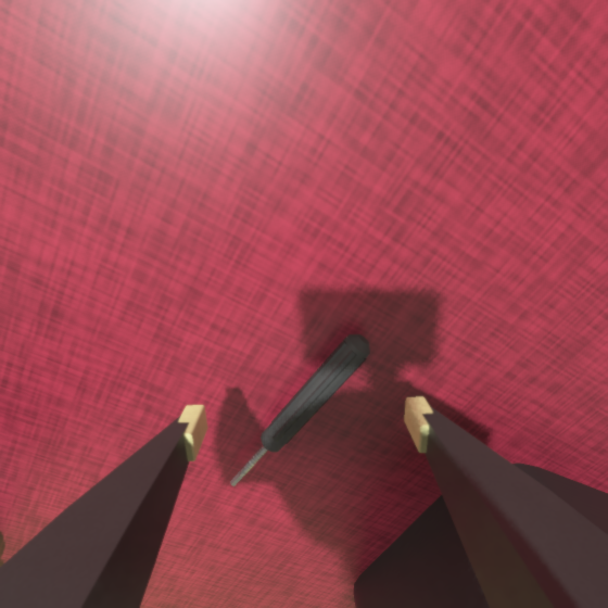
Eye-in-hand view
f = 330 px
Depth comparison of the surface at (529,28) and the screwdriver at pixel (311,397): the farther is the screwdriver at pixel (311,397).
Looking through the camera, the surface at (425,539) is about 19.0cm away.
Seen from the camera, the surface at (397,151) lies at a depth of 11.2cm.
Looking through the camera, the surface at (295,377) is about 15.1cm away.
The depth of the surface at (317,67) is 10.1cm.
The estimated depth of the surface at (504,442) from the camera is 17.5cm.
The depth of the surface at (281,90) is 10.3cm.
